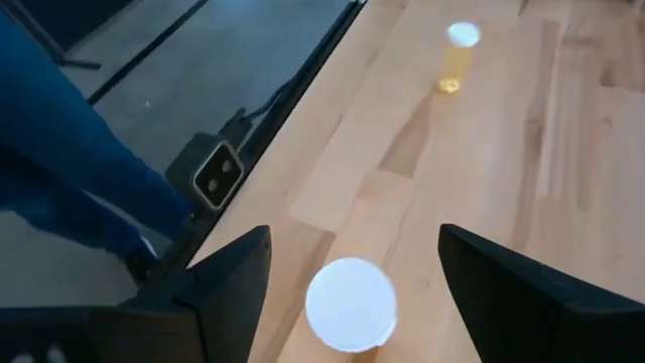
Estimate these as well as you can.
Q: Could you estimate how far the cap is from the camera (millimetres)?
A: 158 mm
